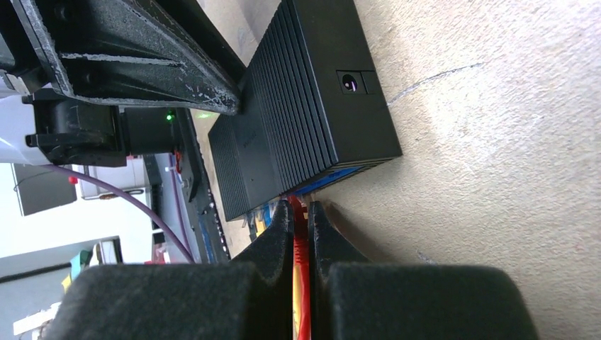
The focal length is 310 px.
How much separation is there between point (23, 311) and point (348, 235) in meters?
3.010

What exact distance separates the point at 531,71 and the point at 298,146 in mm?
73

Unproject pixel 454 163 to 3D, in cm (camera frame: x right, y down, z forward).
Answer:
(4.5, -0.3, 9.2)

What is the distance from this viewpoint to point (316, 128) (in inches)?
4.08

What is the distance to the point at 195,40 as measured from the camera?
0.153 meters

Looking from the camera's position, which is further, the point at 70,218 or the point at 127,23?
the point at 70,218

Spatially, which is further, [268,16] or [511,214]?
[268,16]

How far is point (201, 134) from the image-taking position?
1.158 feet

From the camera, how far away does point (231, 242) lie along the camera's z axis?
0.307 m

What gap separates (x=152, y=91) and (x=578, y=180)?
17.4cm

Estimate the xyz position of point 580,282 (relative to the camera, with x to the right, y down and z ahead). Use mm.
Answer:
(63, 25, 70)

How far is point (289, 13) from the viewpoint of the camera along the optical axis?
0.357 feet

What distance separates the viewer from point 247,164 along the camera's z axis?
0.526 ft

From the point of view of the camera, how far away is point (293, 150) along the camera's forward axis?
11.9 cm

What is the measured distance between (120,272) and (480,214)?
89mm

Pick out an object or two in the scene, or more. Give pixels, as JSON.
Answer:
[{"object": "red plug", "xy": [300, 244]}]

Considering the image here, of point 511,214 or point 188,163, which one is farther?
point 188,163

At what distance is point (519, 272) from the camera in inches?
3.17
